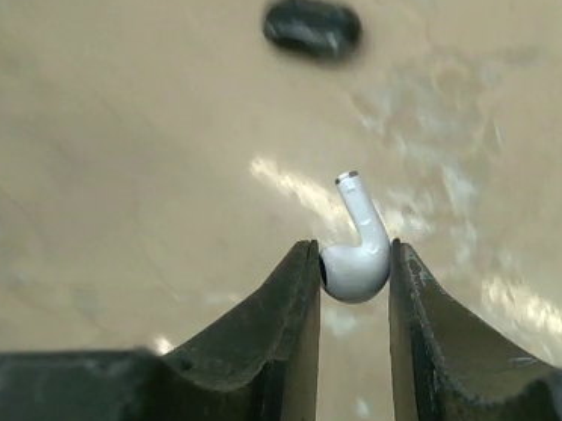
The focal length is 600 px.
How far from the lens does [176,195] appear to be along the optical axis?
387 mm

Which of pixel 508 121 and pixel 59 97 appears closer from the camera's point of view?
pixel 508 121

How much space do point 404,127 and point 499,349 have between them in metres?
0.283

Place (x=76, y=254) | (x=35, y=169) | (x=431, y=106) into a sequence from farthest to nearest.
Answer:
(x=35, y=169) → (x=76, y=254) → (x=431, y=106)

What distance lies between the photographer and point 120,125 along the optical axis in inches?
16.45

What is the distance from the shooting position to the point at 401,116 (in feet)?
1.155

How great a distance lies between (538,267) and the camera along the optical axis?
0.302 meters

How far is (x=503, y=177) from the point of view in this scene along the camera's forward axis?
32.1 cm

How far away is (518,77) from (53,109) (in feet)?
1.046

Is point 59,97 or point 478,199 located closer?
point 478,199

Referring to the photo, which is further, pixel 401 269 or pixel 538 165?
pixel 538 165

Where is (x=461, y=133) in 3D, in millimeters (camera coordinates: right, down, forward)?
(105, -45, 337)

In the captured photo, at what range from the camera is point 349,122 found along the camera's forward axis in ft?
1.189

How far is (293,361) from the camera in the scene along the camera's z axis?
80 mm

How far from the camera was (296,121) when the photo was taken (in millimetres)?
374

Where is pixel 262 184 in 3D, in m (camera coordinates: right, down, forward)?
(-0.011, -0.016, 0.370)

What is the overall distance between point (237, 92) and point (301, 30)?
0.061 m

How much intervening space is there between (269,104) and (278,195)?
63 mm

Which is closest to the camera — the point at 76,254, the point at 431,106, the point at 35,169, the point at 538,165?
the point at 538,165

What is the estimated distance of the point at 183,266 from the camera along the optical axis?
1.219 feet

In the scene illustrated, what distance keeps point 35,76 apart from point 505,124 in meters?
0.337

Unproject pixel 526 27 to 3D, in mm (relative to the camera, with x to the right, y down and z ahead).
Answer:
(149, -112, 342)

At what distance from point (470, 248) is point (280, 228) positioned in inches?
4.39
